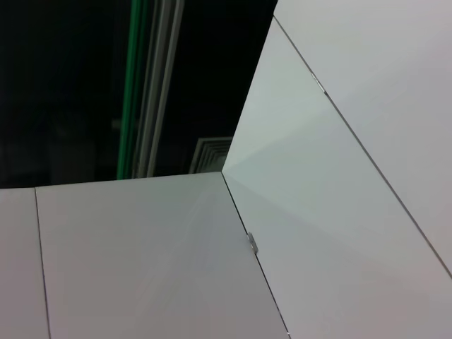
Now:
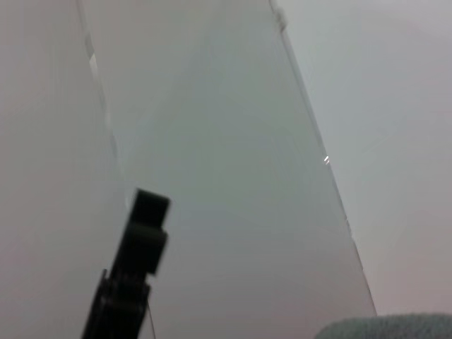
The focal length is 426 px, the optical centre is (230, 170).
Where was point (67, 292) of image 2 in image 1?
out of view
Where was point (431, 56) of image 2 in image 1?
[422, 311]
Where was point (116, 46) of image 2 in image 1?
[72, 290]
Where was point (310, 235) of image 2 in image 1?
out of view
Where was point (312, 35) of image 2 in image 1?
[285, 264]
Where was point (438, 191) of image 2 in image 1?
out of view
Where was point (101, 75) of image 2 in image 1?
[50, 327]
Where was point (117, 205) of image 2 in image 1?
out of view
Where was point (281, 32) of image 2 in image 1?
[253, 256]
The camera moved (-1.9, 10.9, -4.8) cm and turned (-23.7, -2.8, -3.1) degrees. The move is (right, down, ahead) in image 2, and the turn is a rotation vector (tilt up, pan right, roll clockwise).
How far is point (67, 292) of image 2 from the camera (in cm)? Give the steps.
Same point in image 1: out of view, so can't triangulate
Depth ≈ 63.6 cm
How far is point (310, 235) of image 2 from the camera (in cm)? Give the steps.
Same point in image 1: out of view, so can't triangulate
Depth ≈ 75.6 cm
